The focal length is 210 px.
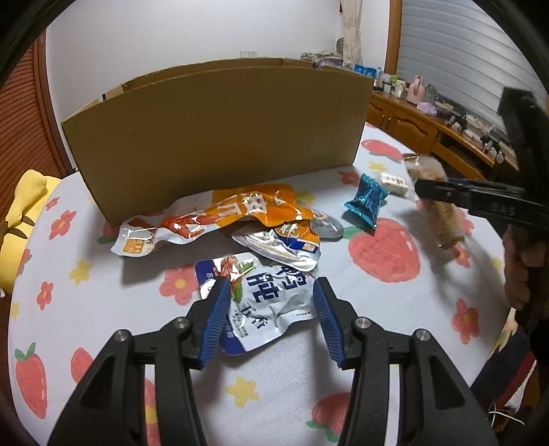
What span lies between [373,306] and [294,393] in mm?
83

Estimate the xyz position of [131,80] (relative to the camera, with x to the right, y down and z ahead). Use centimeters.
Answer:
(-23.7, -24.8, 22.8)

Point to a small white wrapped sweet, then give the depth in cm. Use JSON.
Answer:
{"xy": [394, 181], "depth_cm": 22.1}

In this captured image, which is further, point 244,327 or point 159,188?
point 159,188

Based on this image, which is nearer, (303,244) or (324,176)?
(303,244)

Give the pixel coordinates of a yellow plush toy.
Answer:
(20, 219)

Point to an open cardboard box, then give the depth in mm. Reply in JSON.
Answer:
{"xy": [219, 137], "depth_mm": 164}

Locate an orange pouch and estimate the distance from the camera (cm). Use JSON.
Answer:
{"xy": [219, 213], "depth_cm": 16.5}

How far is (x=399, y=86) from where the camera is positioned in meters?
1.144

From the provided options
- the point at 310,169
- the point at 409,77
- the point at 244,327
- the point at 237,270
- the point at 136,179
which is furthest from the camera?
the point at 409,77

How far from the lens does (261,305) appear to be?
0.120m

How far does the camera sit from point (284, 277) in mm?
129

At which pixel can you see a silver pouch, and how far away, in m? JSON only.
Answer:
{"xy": [284, 247], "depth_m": 0.150}

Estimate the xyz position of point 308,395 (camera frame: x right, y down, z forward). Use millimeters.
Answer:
(21, 98, 93)

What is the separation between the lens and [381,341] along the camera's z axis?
0.062m

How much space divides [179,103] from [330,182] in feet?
0.581

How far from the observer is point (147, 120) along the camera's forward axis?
124mm

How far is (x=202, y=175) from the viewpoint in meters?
0.186

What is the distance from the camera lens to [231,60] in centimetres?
28.1

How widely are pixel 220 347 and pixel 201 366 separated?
5.6cm

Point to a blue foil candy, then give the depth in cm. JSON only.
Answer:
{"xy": [367, 202], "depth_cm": 19.0}

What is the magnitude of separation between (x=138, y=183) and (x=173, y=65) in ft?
6.286

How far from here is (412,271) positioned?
0.154m
